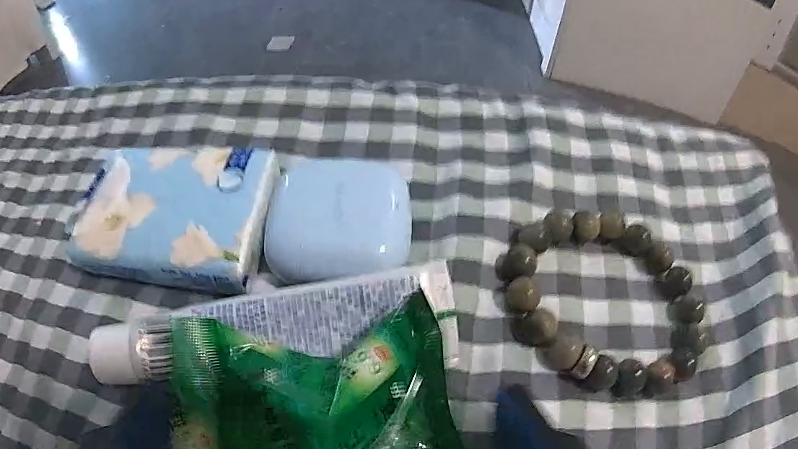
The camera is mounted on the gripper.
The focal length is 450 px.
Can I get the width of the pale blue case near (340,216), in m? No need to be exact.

0.05 metres

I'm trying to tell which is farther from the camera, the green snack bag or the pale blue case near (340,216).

the pale blue case

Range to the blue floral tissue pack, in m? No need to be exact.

0.15 metres

